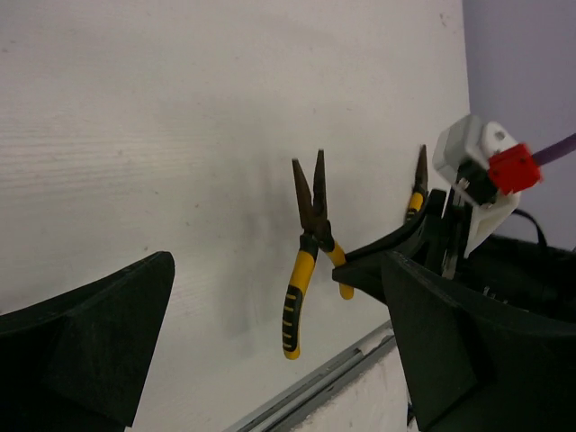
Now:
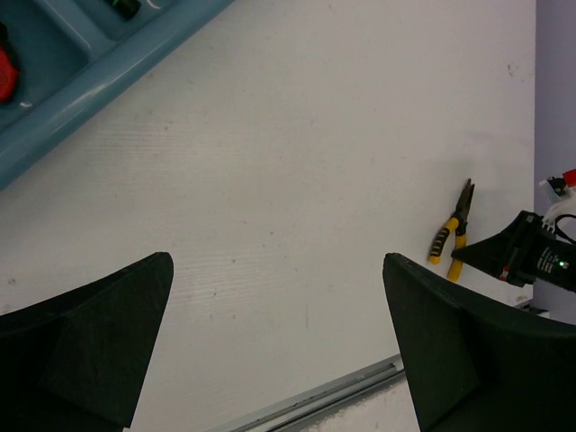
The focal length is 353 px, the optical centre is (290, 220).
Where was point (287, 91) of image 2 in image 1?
[197, 13]
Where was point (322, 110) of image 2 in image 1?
[247, 43]
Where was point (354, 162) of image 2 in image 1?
[293, 112]
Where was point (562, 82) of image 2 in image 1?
[488, 35]
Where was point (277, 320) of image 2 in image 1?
[217, 320]
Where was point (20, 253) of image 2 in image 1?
out of view
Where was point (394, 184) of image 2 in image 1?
[341, 140]
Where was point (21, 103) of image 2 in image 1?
out of view
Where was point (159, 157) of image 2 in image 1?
out of view
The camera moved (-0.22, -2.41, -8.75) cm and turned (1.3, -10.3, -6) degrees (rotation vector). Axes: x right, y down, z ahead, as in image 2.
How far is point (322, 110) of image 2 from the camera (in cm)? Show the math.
Match in image 1: (247, 43)
Lens distortion: small
Without the rotation = (247, 43) rotated by (-1.3, 10.3, 6) degrees = (329, 53)
Parallax in y = 53 − 110 = -57 px
Pixels from centre = 53 − 220 = -167 px
Depth = (focal length × move down − pixels from centre × move ahead) / parallax = (353 × (-2.41) − (-167) × (-8.75)) / (-57) = (-850.73 − 1461.25) / (-57) = -2311.98 / (-57) = 40.6 cm
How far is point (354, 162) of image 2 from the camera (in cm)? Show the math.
Match in image 1: (293, 112)
Lens distortion: small
Without the rotation = (293, 112) rotated by (-1.3, 10.3, 6) degrees = (368, 123)
Parallax in y = 123 − 162 = -39 px
Pixels from centre = 123 − 220 = -97 px
Depth = (focal length × move down − pixels from centre × move ahead) / parallax = (353 × (-2.41) − (-97) × (-8.75)) / (-39) = (-850.73 − 848.75) / (-39) = -1699.48 / (-39) = 43.6 cm
